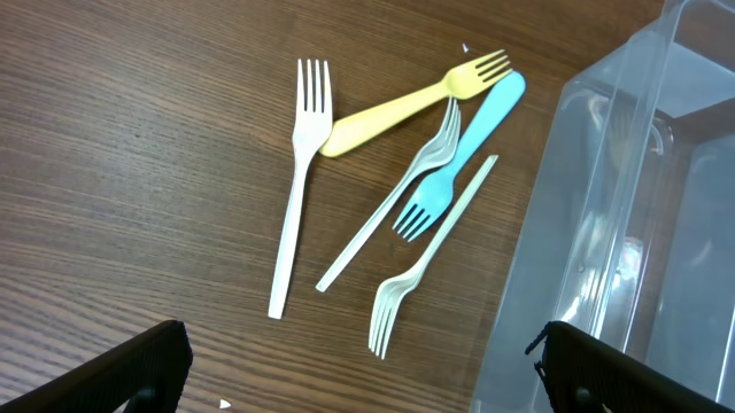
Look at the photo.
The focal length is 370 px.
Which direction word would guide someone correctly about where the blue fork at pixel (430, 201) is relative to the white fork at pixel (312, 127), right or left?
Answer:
Right
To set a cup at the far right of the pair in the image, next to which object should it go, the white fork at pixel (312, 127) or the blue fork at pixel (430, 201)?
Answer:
The blue fork
